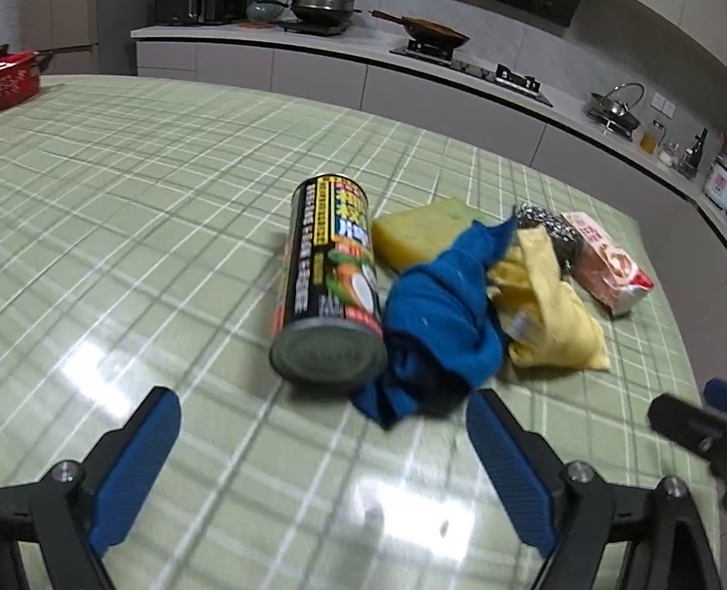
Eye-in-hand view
What distance separates the toppled drink can at <330, 286> from point <171, 4>? Answer: 218.4 cm.
How far does point <452, 441> sit from point <62, 44>? Answer: 248.1 cm.
Distance, point <158, 286> to point <218, 313>? Answer: 4.5 cm.
I'd like the distance from the camera to the toppled drink can at <330, 286>. Answer: 16.6 cm.
